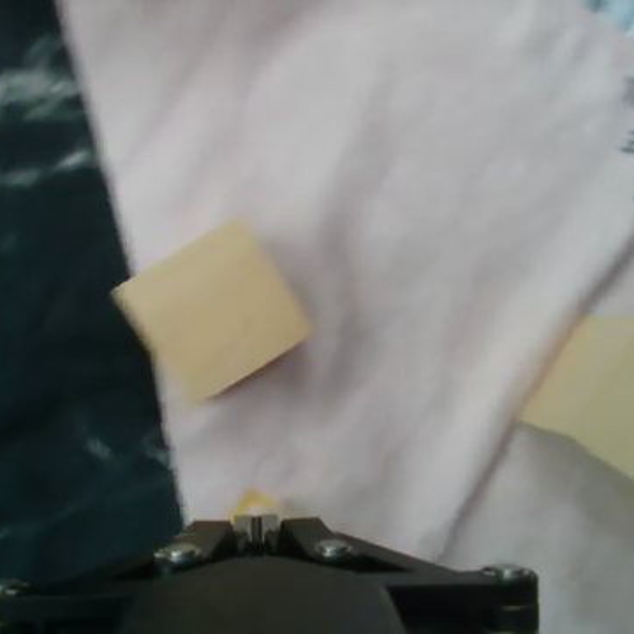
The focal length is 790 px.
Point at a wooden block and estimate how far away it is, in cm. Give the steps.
Location: (208, 305)
Edges: (151, 351), (277, 271)
Apparent span = √((277 - 151)² + (351 - 271)²) = 149 px
Physical span ≈ 6.1 cm
Depth = focal length × physical span / apparent span = 790 × 6.1 / 149 = 32.3 cm
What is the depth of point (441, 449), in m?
0.381
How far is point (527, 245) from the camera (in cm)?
38.6
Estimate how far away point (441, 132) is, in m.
0.387
